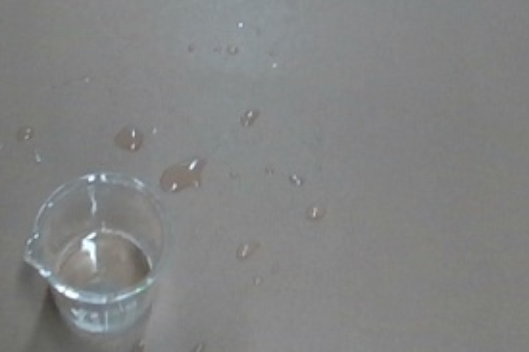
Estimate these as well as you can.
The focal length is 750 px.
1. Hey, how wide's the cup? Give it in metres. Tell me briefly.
I'd estimate 0.058 m.
